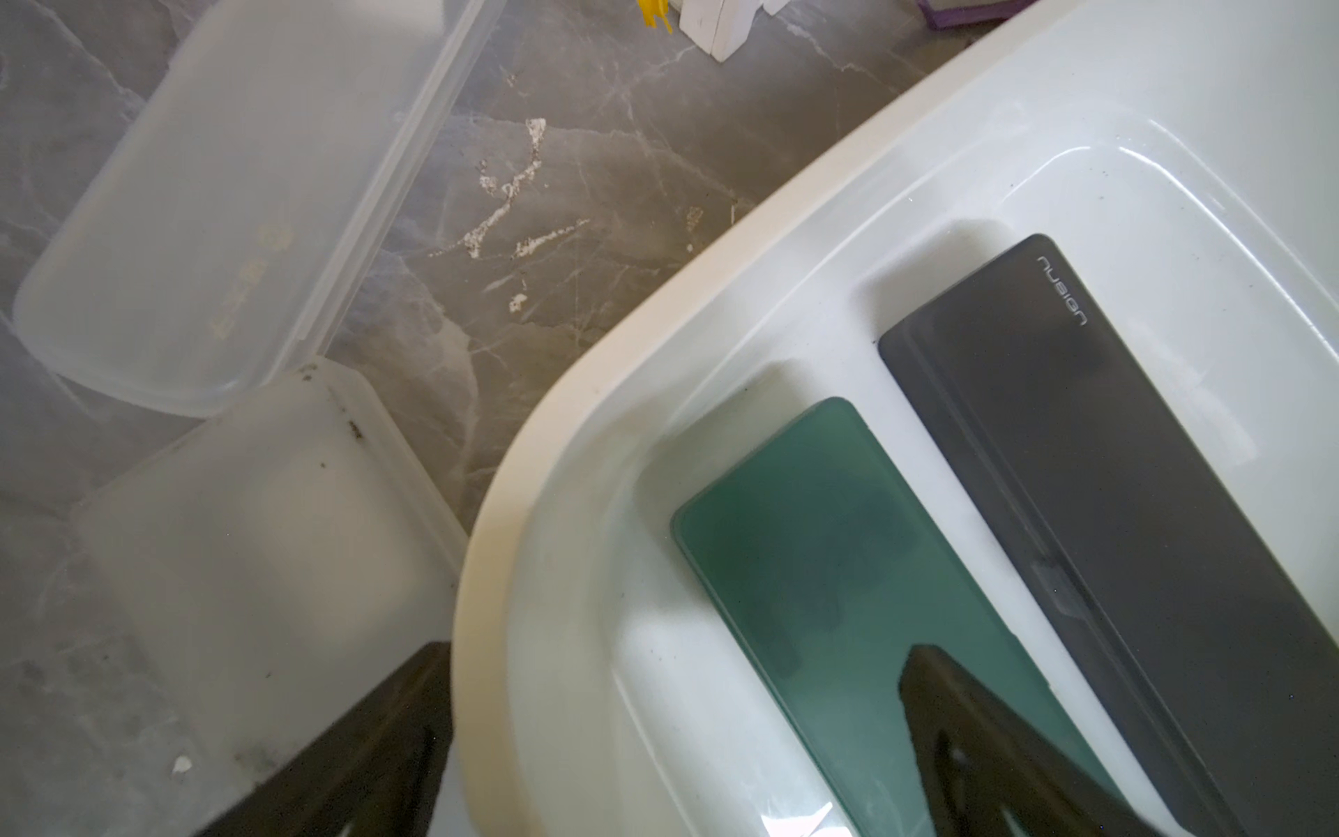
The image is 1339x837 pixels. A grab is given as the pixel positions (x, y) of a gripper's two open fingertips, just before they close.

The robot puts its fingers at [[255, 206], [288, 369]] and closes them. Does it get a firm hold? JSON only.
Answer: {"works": false, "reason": "slips"}

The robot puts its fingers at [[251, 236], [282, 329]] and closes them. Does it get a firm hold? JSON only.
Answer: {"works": false, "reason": "slips"}

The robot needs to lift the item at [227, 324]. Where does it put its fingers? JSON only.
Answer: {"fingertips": [[205, 281], [312, 296]]}

